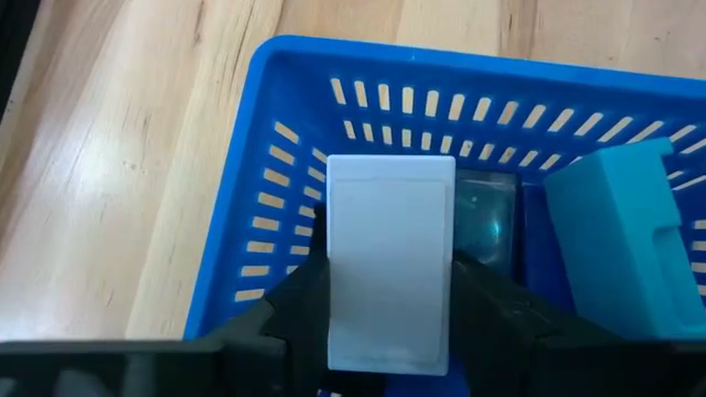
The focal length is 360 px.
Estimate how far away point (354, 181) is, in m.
0.097
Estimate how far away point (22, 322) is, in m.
0.162
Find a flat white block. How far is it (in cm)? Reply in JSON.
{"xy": [392, 265], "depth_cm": 9.7}
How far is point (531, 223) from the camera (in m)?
0.129
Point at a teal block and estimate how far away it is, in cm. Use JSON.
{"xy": [623, 244], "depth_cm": 7.9}
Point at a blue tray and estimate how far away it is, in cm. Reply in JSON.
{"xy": [276, 131], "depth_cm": 10.3}
